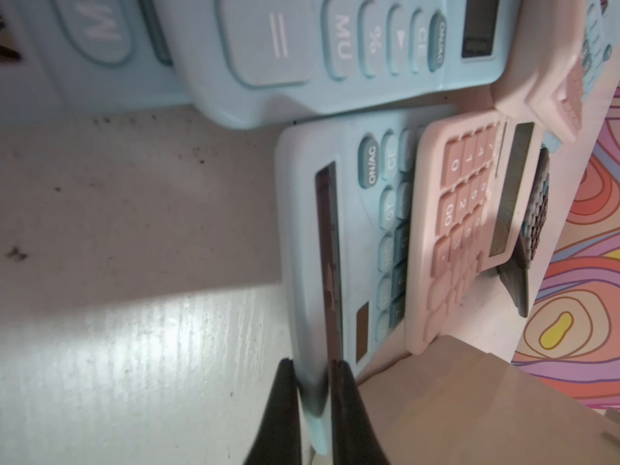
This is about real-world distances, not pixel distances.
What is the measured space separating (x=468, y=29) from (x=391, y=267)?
10.1cm

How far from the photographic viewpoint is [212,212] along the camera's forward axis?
98mm

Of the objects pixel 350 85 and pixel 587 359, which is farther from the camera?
pixel 587 359

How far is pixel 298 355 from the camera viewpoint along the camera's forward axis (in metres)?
0.088

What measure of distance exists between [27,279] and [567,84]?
0.703ft

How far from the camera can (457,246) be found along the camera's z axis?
14.0 centimetres

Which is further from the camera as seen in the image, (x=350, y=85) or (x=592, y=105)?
(x=592, y=105)

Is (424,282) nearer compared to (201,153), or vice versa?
(201,153)

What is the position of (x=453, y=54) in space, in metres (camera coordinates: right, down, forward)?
(0.059, -0.069, 0.102)

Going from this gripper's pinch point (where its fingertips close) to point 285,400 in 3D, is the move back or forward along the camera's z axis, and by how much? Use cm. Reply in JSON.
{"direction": "back", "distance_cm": 2.1}

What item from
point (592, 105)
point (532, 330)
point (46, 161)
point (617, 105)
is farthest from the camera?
point (532, 330)

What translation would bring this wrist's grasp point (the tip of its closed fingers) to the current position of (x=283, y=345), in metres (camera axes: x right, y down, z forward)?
(-0.021, 0.005, 0.040)

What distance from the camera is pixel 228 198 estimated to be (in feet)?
0.325

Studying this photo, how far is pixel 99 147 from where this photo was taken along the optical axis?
7.6cm

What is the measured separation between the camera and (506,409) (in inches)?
6.37

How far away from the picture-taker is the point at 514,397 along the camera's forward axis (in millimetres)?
171

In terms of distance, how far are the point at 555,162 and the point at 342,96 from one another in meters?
0.406

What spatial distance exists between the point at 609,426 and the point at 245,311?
0.231m

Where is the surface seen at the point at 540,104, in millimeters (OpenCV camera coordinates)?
(108, -56, 112)

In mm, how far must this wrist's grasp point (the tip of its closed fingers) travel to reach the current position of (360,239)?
49

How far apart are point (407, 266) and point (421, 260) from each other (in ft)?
0.043

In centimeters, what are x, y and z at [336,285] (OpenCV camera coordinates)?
(1.0, 1.8, 9.6)

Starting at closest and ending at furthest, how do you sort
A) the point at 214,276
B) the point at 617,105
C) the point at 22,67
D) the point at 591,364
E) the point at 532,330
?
the point at 22,67 < the point at 214,276 < the point at 617,105 < the point at 591,364 < the point at 532,330

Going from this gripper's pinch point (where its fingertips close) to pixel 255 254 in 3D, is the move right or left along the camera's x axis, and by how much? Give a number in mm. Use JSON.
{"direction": "left", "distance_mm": 30}

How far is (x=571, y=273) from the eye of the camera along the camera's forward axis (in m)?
0.508

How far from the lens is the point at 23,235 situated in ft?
0.241

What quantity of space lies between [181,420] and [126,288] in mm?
62
